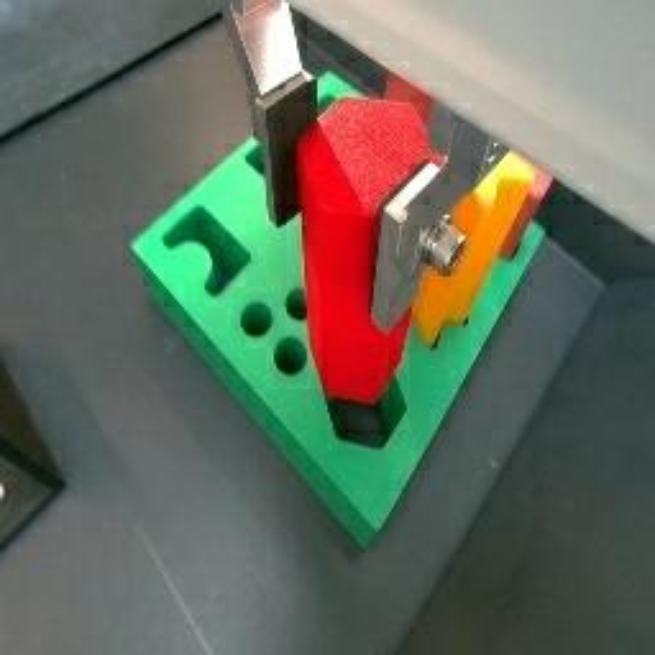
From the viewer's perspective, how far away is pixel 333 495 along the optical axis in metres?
0.246

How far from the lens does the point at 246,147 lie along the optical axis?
34.1cm

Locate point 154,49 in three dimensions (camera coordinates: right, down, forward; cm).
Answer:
(-19.5, -24.6, 46.8)

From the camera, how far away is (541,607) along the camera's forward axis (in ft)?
0.687

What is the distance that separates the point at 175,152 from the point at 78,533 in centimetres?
27.8

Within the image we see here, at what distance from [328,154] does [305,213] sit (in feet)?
0.058

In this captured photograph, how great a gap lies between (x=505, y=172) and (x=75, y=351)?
1.037 feet

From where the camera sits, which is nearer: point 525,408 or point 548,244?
point 525,408

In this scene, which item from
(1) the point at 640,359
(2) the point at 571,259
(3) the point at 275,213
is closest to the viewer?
(3) the point at 275,213

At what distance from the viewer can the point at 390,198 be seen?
12.8cm

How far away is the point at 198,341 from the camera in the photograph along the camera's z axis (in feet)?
0.963

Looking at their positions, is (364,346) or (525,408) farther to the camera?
(525,408)

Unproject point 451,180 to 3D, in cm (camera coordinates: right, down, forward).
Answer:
(3.7, -3.1, 11.1)

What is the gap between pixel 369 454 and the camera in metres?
0.240

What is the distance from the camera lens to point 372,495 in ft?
0.756

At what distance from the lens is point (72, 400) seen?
0.973 ft

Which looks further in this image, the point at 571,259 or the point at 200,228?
the point at 571,259

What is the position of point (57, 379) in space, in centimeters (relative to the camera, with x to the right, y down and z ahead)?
(-20.1, 3.0, 30.3)

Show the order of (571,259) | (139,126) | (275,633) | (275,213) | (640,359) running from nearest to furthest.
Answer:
(275,213) → (275,633) → (640,359) → (571,259) → (139,126)

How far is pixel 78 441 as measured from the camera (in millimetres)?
285

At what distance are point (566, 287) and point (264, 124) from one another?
0.330 m

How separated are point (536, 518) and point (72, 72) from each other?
0.527 m

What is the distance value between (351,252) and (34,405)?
280 mm
